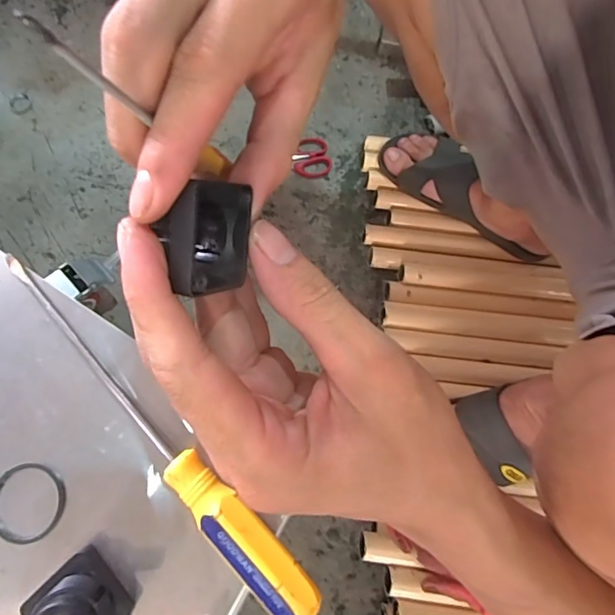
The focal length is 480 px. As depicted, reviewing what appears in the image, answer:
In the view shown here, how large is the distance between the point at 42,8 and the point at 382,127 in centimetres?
58.0

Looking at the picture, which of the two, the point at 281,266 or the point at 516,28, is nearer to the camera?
the point at 281,266

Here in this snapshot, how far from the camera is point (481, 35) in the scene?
12.80 inches

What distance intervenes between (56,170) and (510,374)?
0.653m

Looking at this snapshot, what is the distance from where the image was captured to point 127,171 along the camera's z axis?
2.128ft

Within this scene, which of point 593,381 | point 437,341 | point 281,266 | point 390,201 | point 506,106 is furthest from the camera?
point 390,201

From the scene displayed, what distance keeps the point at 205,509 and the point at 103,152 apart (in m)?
0.592

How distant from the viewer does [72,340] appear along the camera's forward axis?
0.785 ft

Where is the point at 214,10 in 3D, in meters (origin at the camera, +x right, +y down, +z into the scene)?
(-0.026, -0.083, 0.123)

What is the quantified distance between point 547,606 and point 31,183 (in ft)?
2.280

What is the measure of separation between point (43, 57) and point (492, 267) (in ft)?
2.407

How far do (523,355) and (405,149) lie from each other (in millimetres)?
301

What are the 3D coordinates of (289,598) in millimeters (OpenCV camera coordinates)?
(-9, 119, 213)

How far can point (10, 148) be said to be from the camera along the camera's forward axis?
0.628 m

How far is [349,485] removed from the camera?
0.519ft

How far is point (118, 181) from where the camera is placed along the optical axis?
64.1 cm

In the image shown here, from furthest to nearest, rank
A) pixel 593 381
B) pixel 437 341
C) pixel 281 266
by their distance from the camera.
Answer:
pixel 437 341
pixel 593 381
pixel 281 266

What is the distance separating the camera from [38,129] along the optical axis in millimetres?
646

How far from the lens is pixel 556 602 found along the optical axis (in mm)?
232

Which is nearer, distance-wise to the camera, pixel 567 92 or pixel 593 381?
pixel 593 381

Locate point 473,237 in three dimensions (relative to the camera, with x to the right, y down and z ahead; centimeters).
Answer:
(22.0, -9.9, 68.1)

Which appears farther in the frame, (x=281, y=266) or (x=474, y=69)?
(x=474, y=69)

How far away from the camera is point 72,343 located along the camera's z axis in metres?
0.239
